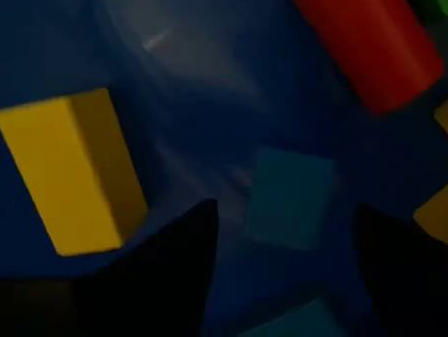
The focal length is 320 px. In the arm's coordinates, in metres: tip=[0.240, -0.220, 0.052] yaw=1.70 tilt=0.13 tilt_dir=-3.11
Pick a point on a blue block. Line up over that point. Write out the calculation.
Blue block: at (288, 196)
Where the gripper would land: (280, 185)
Error right in the image ≈ 0.002 m
Error up in the image ≈ -0.004 m
Image right, in the arm's axes = (cos(yaw), sin(yaw)) = (cos(1.70), sin(1.70)) = (-0.129, 0.992)
Image up, in the arm's axes = (-sin(yaw), cos(yaw)) = (-0.992, -0.129)
Move = error right × image right + error up × image up = 0.002 × (-0.129, 0.992) + (-0.004) × (-0.992, -0.129) = (0.004, 0.003) m
Target = tip + move = (0.240, -0.220) + (0.004, 0.003) = (0.244, -0.217) m
Length of the move = √(0.004² + 0.003²) = 0.005 m
Lined up already (within 0.02 m)? 0.005 < 0.02, so yes
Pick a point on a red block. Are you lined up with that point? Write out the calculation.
Red block: at (367, 38)
Where the gripper would land: (280, 185)
Error right in the image ≈ 0.027 m
Error up in the image ≈ 0.058 m
Image right, in the arm's axes = (cos(yaw), sin(yaw)) = (cos(1.70), sin(1.70)) = (-0.129, 0.992)
Image up, in the arm's axes = (-sin(yaw), cos(yaw)) = (-0.992, -0.129)
Move = error right × image right + error up × image up = 0.027 × (-0.129, 0.992) + 0.058 × (-0.992, -0.129) = (-0.061, 0.019) m
Target = tip + move = (0.240, -0.220) + (-0.061, 0.019) = (0.179, -0.201) m
Length of the move = √((-0.061)² + 0.019²) = 0.064 m
Lined up (within 0.02 m)? 0.064 ≥ 0.02, so no
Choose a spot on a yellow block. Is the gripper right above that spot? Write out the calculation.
Yellow block: at (74, 168)
Where the gripper would land: (280, 185)
Error right in the image ≈ -0.080 m
Error up in the image ≈ 0.012 m
Image right, in the arm's axes = (cos(yaw), sin(yaw)) = (cos(1.70), sin(1.70)) = (-0.129, 0.992)
Image up, in the arm's axes = (-sin(yaw), cos(yaw)) = (-0.992, -0.129)
Move = error right × image right + error up × image up = -0.080 × (-0.129, 0.992) + 0.012 × (-0.992, -0.129) = (-0.002, -0.081) m
Target = tip + move = (0.240, -0.220) + (-0.002, -0.081) = (0.238, -0.301) m
Length of the move = √((-0.002)² + (-0.081)²) = 0.081 m
Lined up (within 0.02 m)? 0.081 ≥ 0.02, so no
